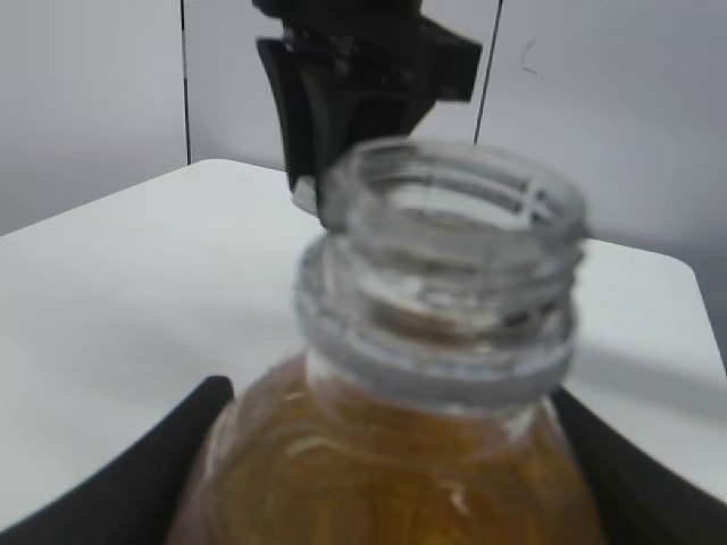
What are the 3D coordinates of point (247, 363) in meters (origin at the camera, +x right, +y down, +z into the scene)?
(-0.069, 0.065, 0.330)

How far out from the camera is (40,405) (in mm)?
282

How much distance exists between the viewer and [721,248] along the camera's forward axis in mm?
542

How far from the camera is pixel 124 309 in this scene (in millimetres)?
369

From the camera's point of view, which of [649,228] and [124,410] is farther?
[649,228]

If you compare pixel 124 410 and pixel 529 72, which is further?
pixel 529 72

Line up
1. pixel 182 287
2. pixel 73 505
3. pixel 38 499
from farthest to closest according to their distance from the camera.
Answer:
pixel 182 287 → pixel 38 499 → pixel 73 505

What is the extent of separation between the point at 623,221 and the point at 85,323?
1.599 feet

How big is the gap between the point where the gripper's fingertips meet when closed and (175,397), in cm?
21.1

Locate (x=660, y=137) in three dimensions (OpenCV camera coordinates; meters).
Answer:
(0.274, -0.107, 0.521)

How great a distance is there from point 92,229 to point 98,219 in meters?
0.022

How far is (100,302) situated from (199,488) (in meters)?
0.312

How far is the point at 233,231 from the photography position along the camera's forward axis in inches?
19.61

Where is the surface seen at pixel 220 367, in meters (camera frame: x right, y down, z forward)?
(-0.083, 0.066, 0.325)

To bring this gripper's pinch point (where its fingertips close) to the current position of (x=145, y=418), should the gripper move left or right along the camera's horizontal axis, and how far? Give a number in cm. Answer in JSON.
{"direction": "left", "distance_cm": 11.2}

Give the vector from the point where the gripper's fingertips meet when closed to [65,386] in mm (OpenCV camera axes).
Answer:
(-160, 34, 177)

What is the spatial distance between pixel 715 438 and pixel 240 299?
30.3cm

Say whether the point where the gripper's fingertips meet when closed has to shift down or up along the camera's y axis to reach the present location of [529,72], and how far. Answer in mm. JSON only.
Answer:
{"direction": "up", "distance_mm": 210}

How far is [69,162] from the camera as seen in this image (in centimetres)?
58.5

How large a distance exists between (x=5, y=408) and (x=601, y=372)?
33.6 cm

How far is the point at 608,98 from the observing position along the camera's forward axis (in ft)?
1.717

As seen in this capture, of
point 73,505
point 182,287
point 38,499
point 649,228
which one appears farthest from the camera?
point 649,228

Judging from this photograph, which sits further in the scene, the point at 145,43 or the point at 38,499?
the point at 145,43

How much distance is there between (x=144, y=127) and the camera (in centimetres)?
65.9

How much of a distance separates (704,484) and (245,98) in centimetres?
58.0

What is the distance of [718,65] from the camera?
0.482 metres

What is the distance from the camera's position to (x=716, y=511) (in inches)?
2.82
